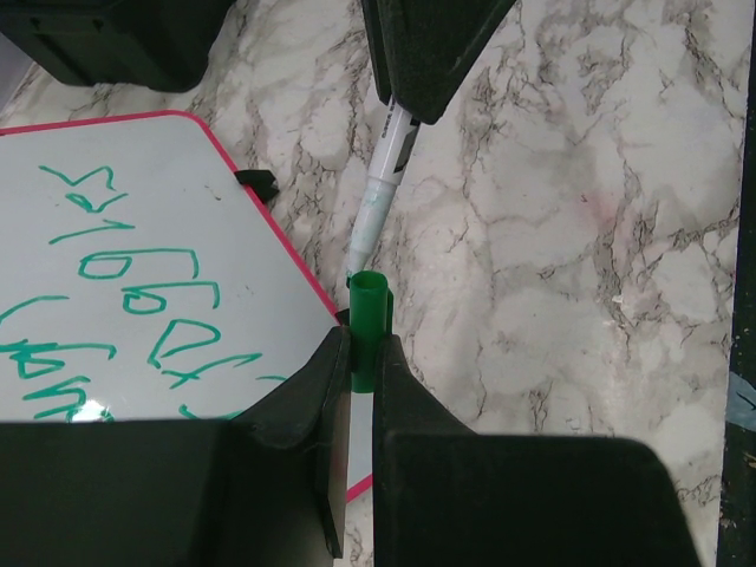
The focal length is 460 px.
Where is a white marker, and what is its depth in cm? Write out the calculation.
Position in the image: (397, 138)
Endpoints: (351, 274), (406, 112)
Apparent size = sqrt((406 - 351)^2 + (274 - 112)^2) = 171 px
Actual size ≈ 4.6 cm
Depth = focal length * actual size / apparent size = 460 * 4.6 / 171 = 12.4 cm
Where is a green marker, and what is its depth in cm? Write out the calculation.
Position in the image: (371, 300)
Endpoints: (351, 331), (391, 331)
Apparent size = 391 - 351 = 40 px
Actual size ≈ 1.2 cm
Depth = focal length * actual size / apparent size = 460 * 1.2 / 40 = 13.8 cm
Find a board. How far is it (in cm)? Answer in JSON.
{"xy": [158, 298], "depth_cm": 29.2}
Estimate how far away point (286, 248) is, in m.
0.347
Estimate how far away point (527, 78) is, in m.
0.404
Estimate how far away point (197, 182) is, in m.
0.361
